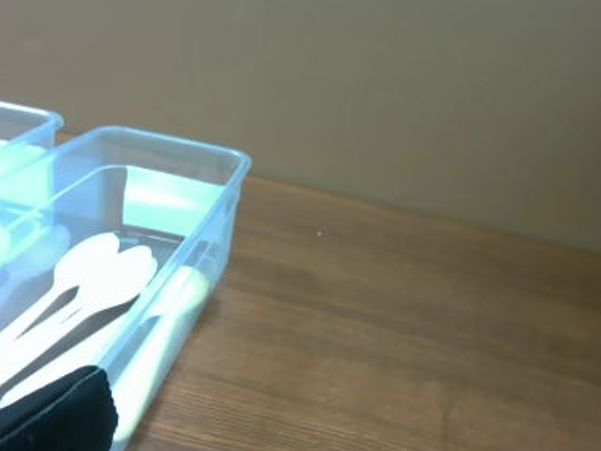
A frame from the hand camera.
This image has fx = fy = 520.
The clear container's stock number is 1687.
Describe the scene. A clear plastic container holding white spoons sits on a brown wood-grain surface, with part of another clear container at the left edge. A plain beige or grey-brown wall is behind them. A dark object, likely part of the gripper, shows in the lower left corner.
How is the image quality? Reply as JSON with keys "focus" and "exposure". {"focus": "somewhat soft", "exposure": "white items look overexposed"}
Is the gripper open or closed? It's not possible to tell, as only a dark part at the lower left edge is visible.
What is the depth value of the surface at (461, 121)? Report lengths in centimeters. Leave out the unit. 57.2
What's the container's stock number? 1687
